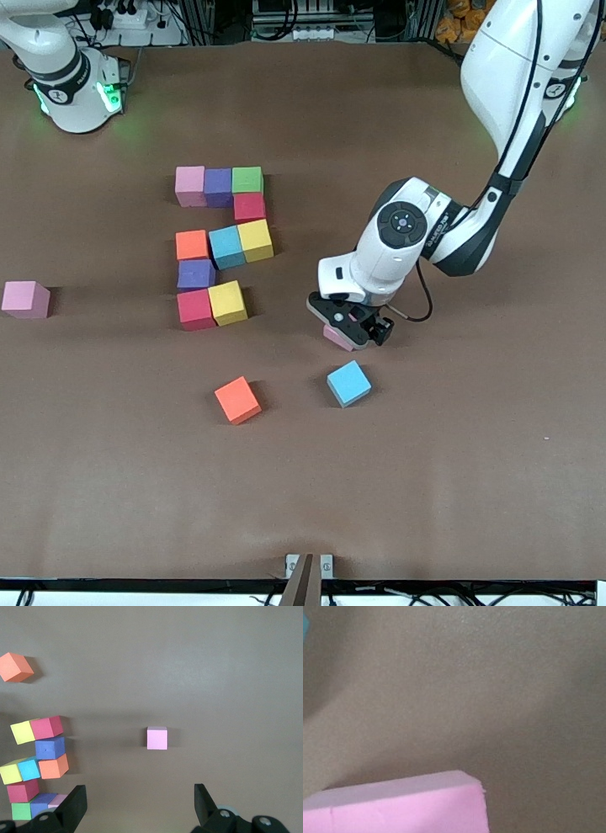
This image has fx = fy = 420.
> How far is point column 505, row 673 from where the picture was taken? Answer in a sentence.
I'd say 0.197 m.
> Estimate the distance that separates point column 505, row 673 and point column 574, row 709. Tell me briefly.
Roughly 0.036 m in a straight line.
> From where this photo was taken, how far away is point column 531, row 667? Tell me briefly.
Depth: 0.199 m.
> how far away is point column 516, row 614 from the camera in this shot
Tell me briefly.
Around 0.200 m.
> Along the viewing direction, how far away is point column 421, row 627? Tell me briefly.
About 0.194 m from the camera.
